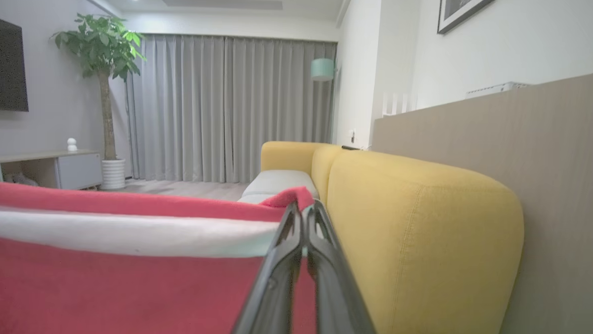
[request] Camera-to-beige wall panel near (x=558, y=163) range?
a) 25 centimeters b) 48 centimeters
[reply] b
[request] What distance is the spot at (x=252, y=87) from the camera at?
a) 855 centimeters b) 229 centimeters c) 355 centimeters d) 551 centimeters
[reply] c
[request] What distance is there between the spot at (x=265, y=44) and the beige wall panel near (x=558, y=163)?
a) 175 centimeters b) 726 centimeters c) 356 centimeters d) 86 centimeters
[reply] c
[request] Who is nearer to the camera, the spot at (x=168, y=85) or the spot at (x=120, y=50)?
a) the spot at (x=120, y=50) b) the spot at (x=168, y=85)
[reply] a
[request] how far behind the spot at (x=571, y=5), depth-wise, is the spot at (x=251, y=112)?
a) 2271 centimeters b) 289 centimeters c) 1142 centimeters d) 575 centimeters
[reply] b
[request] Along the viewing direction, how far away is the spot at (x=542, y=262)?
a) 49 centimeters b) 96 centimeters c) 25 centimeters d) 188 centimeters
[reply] a
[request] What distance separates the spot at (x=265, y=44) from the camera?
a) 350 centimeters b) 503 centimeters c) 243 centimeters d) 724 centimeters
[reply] a
